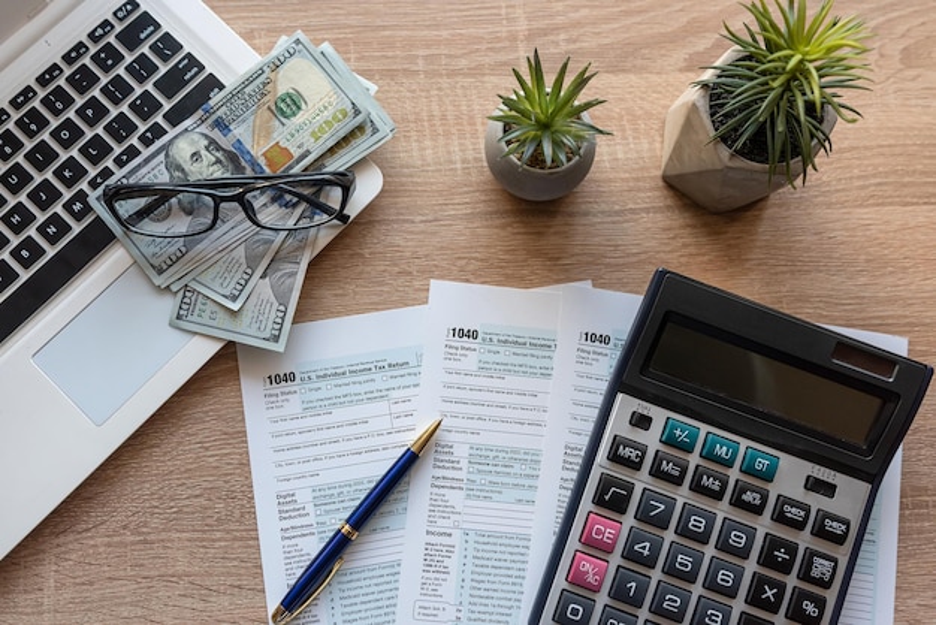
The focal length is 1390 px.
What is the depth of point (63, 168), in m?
0.769
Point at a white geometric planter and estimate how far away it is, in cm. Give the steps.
Location: (713, 157)
Opposite edges: (664, 126), (778, 189)
Span in the image = √((778 - 664)² + (189 - 126)²) = 130 px
Actual span ≈ 7.1 cm
Depth = focal length · actual span / span in the image = 1390 · 7.1 / 130 = 75.9 cm
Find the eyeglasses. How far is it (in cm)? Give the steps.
Location: (242, 192)
Opposite edges: (108, 210), (353, 192)
Span in the image = √((353 - 108)² + (210 - 192)²) = 246 px
Actual span ≈ 13.8 cm
Depth = focal length · actual span / span in the image = 1390 · 13.8 / 246 = 78.0 cm
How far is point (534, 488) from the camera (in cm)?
79.0
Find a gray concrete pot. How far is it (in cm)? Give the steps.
Location: (533, 175)
Opposite edges: (485, 157), (583, 178)
Span in the image = √((583 - 485)² + (178 - 157)²) = 100 px
Actual span ≈ 5.5 cm
Depth = focal length · actual span / span in the image = 1390 · 5.5 / 100 = 76.5 cm
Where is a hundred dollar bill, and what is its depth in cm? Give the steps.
Location: (241, 144)
Opposite edges: (133, 257), (325, 63)
Span in the image = √((325 - 133)² + (257 - 63)²) = 273 px
Actual span ≈ 15.4 cm
Depth = focal length · actual span / span in the image = 1390 · 15.4 / 273 = 78.4 cm
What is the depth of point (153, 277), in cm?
77.5
